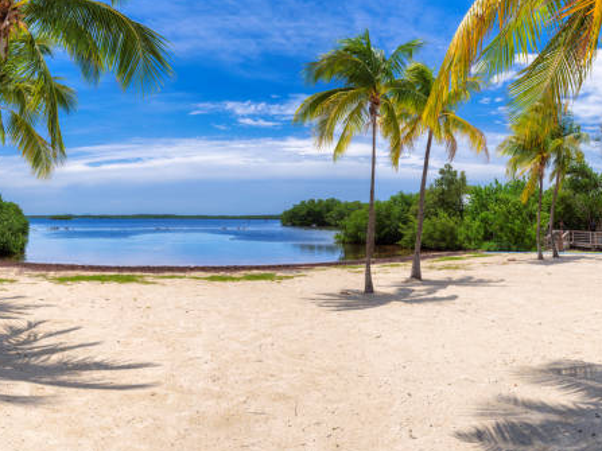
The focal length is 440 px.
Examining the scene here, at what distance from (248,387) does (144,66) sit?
6.13 m

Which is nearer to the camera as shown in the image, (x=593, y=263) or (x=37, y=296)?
(x=37, y=296)

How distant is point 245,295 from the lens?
44.1 ft

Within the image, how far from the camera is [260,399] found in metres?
5.47

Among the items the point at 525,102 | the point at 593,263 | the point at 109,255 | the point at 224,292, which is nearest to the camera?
the point at 525,102

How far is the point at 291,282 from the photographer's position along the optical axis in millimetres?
17287

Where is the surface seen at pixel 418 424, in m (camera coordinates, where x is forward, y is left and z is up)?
(4.86, -1.25, -2.15)

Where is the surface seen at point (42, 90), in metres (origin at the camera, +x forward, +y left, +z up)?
(10.75, 6.62, 3.44)

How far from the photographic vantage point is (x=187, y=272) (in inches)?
819

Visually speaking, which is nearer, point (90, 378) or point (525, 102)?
point (90, 378)

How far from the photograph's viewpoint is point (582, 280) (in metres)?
16.1

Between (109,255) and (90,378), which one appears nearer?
(90,378)

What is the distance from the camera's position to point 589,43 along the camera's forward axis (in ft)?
20.8

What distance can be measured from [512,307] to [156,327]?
8556 millimetres

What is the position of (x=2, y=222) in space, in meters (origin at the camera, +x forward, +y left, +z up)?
(31.07, 22.32, 0.19)

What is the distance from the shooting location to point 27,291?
40.6 ft

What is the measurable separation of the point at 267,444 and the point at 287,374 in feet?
6.50

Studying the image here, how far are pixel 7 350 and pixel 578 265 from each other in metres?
22.5

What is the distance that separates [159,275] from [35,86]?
33.3 ft

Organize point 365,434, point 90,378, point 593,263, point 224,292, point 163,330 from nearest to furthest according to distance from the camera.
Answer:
point 365,434 < point 90,378 < point 163,330 < point 224,292 < point 593,263

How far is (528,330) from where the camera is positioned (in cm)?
903

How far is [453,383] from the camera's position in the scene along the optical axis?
6.11 meters

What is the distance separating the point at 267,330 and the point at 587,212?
3913cm
